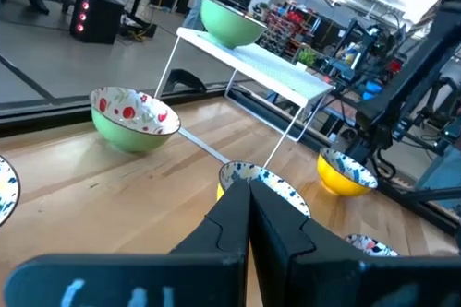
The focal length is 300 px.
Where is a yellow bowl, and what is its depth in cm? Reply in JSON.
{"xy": [348, 181], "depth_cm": 52.1}
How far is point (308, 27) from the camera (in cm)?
376.9
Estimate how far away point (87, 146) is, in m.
0.369
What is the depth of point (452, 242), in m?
0.629
